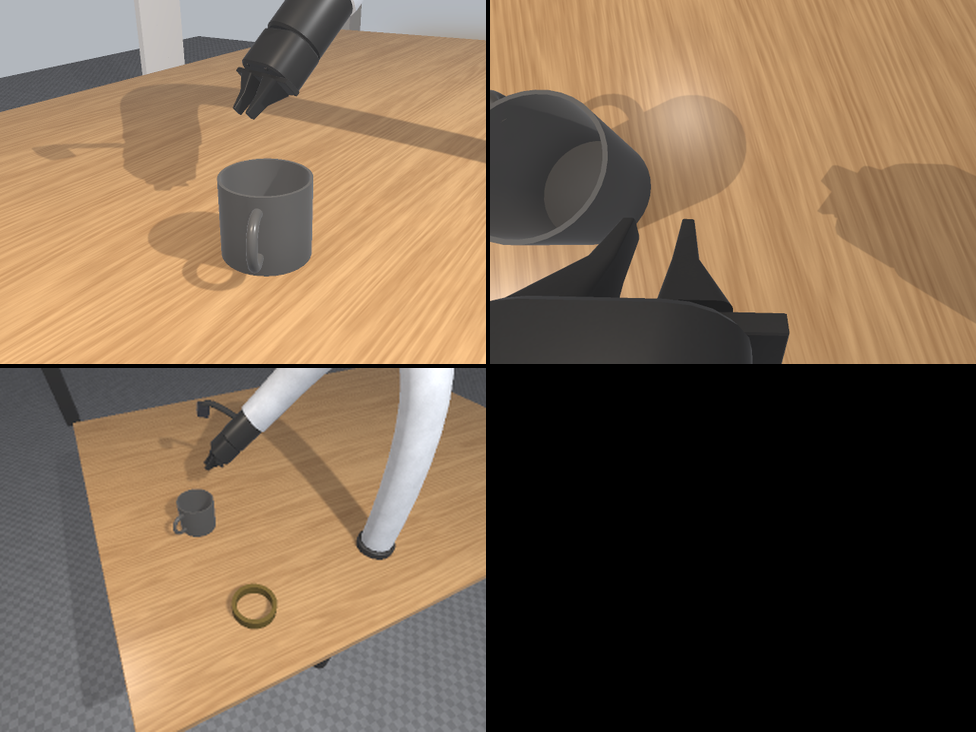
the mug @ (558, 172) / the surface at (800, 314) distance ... 23.0 centimeters
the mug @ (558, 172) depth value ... 23.9 centimeters
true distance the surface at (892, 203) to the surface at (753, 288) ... 13.6 centimeters
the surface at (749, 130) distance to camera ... 24.9 centimeters
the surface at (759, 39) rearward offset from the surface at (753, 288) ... 4.9 centimeters
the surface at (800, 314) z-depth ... 21.6 centimeters
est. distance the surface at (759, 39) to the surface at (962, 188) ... 22.3 centimeters
